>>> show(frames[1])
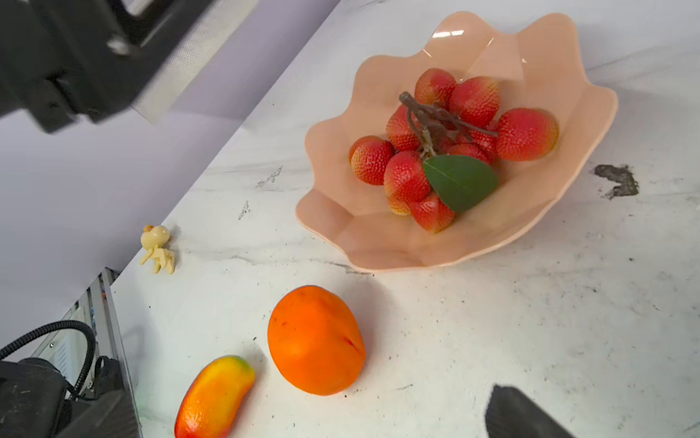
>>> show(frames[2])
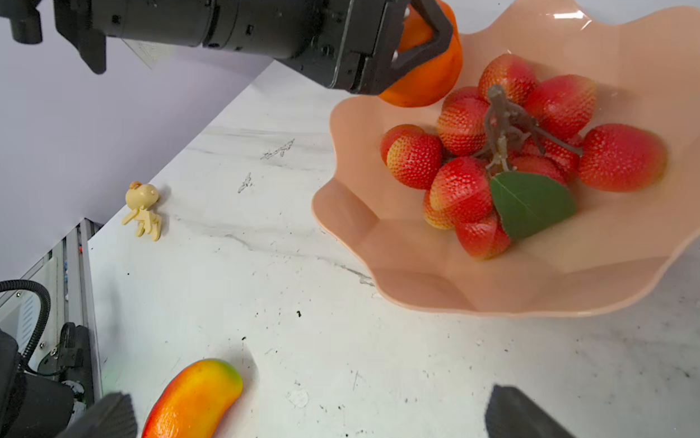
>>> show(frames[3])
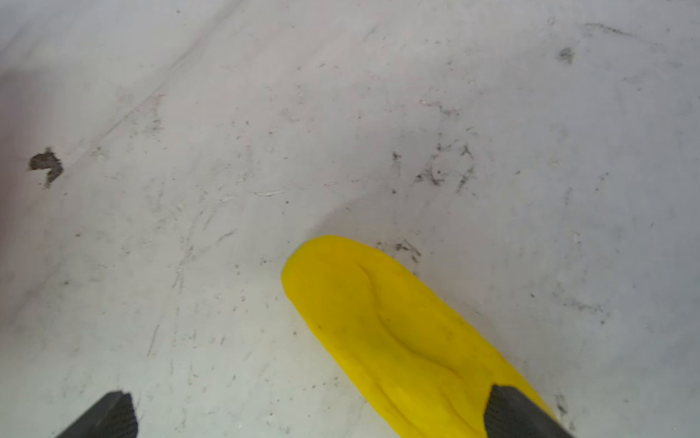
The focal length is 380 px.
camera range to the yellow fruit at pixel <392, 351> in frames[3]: 14.6 centimeters
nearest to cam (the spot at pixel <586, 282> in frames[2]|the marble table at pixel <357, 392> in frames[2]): The spot at pixel <586, 282> in frames[2]
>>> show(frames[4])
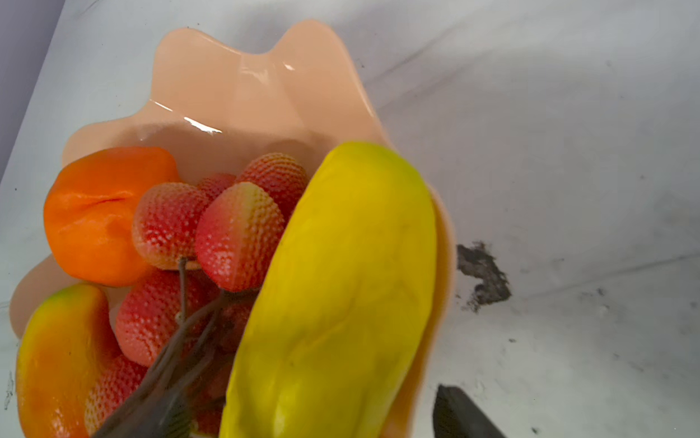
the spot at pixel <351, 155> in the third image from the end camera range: 32.4 centimeters
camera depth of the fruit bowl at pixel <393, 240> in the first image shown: 32.8 centimeters
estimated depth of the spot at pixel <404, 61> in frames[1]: 39.5 centimeters
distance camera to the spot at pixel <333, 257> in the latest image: 9.4 centimeters
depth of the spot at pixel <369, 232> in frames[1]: 34.0 centimeters
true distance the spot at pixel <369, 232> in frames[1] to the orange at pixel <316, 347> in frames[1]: 10.8 centimeters
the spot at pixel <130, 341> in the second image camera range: 38.9 centimeters
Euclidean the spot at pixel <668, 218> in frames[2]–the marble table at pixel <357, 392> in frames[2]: 20.3 centimeters
